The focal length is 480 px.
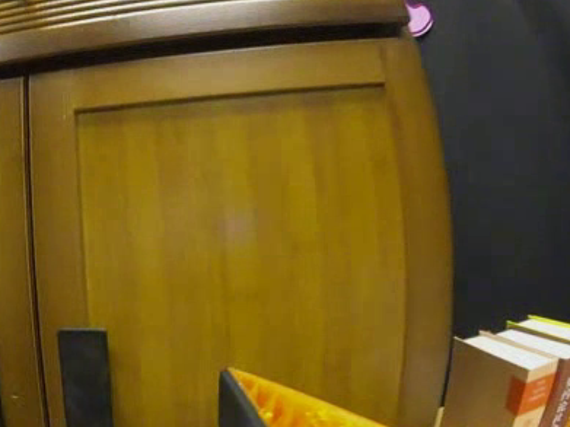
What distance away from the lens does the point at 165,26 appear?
297 mm

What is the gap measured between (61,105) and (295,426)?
0.281 metres

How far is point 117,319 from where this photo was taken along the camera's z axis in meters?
0.298

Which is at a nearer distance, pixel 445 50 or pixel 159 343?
pixel 159 343

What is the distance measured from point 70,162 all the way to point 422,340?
0.964ft

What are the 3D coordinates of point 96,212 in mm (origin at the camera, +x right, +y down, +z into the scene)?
(-126, 0, 297)

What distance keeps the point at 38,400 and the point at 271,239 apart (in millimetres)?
219

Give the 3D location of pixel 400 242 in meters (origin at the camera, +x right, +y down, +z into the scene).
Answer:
(0.083, 0.024, 0.324)

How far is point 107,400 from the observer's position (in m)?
0.264

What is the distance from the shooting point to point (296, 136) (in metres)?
0.315

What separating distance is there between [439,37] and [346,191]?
813 mm

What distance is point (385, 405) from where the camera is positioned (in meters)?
0.324

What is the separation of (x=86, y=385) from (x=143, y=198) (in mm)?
147

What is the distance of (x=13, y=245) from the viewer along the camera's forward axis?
0.291m

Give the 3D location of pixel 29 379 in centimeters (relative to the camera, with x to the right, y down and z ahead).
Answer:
(-17.6, 14.9, 29.2)

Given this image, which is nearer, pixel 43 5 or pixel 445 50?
pixel 43 5

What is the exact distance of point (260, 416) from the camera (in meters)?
0.132

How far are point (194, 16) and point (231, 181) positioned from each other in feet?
0.444

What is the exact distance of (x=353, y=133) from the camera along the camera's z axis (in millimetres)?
320

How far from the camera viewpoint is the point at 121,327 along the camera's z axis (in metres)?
0.299
